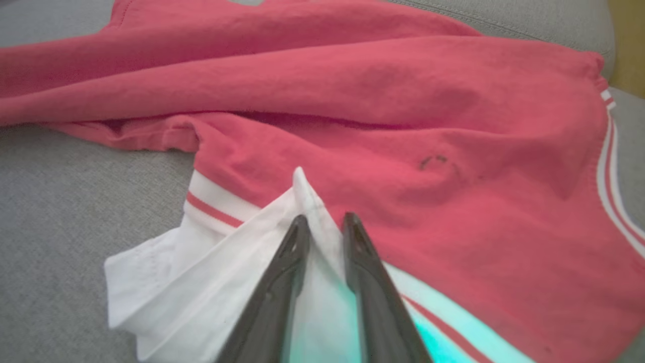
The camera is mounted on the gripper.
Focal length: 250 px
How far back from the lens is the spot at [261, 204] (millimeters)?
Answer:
106 mm
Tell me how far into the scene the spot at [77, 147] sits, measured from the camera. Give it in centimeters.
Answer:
14.3 cm
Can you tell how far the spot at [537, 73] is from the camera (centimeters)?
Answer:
13.9 cm
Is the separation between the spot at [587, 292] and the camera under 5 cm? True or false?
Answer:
False
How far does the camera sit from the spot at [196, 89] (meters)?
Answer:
0.118 m
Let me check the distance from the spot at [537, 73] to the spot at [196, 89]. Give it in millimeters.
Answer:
188 mm
